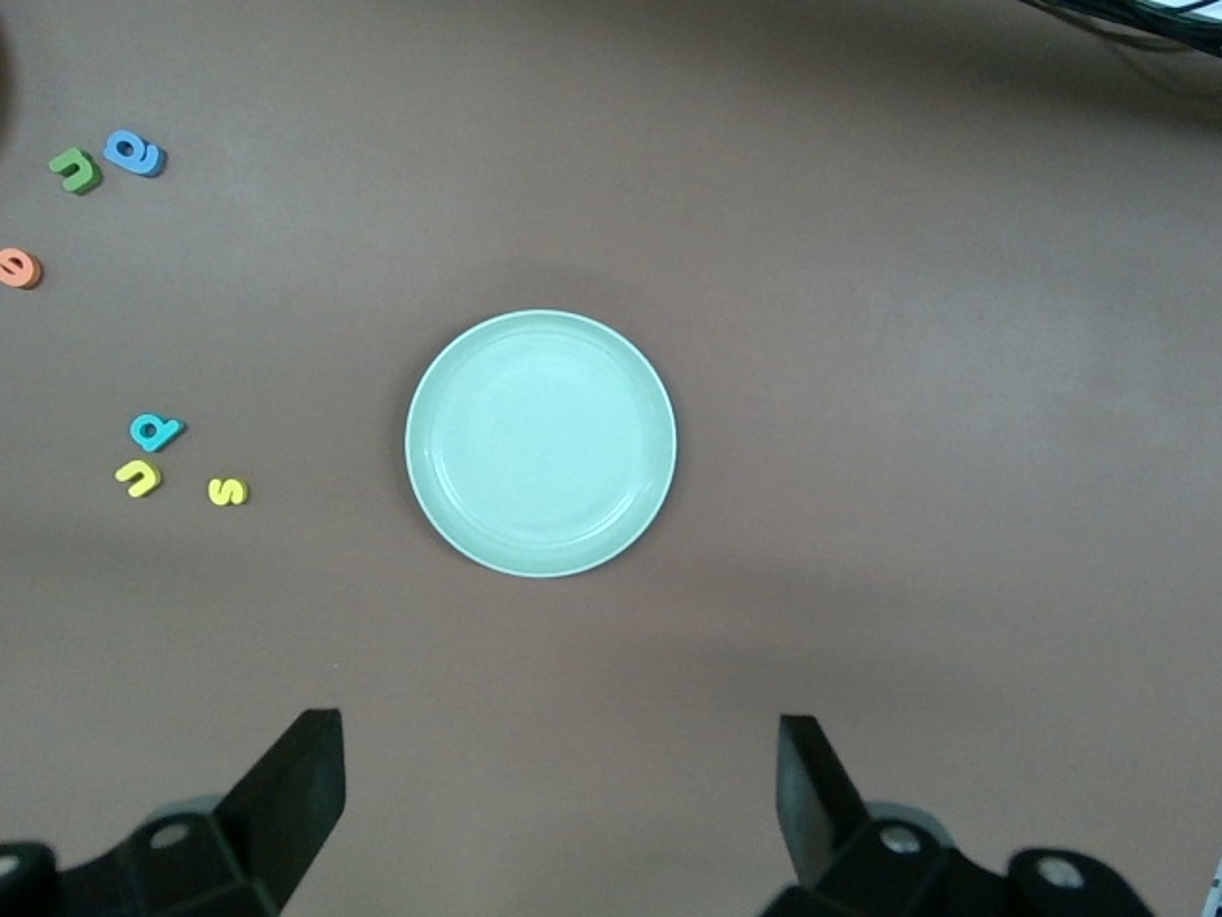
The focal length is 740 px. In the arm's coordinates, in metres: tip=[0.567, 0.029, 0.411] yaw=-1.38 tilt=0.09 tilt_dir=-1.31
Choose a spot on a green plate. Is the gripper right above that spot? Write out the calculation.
Green plate: at (541, 438)
Going straight down, the gripper lands at: (548, 482)
Offset right in the picture ≈ -0.005 m
Offset up in the picture ≈ 0.034 m
Picture right, in the arm's axes = (cos(yaw), sin(yaw)) = (cos(-1.38), sin(-1.38)) = (0.190, -0.982)
Picture up, in the arm's axes = (-sin(yaw), cos(yaw)) = (0.982, 0.190)
Move = offset right × picture right + offset up × picture up = -0.005 × (0.190, -0.982) + 0.034 × (0.982, 0.190) = (0.032, 0.011) m
Target = tip + move = (0.567, 0.029) + (0.032, 0.011) = (0.599, 0.040) m
Distance to move = √(0.032² + 0.011²) = 0.034 m
Lined up (within 0.02 m)? 0.034 ≥ 0.02, so no
